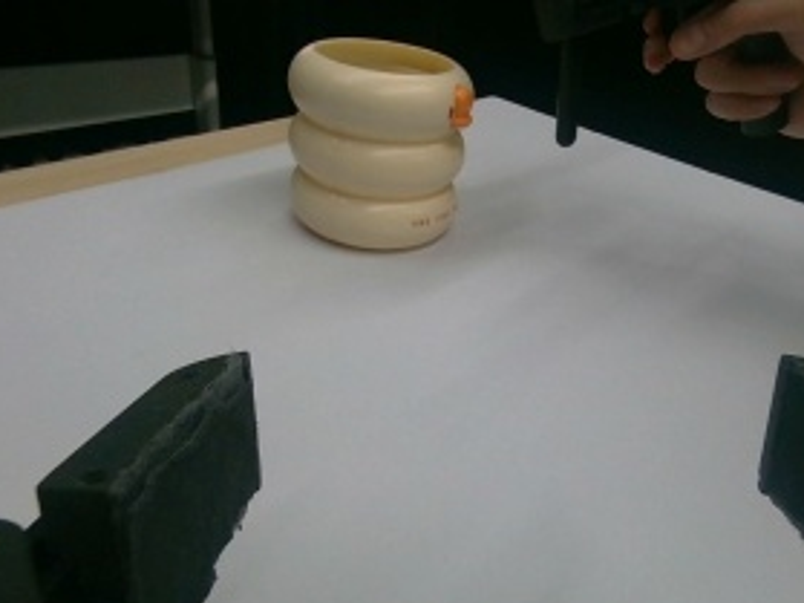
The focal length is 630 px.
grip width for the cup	0.095 m
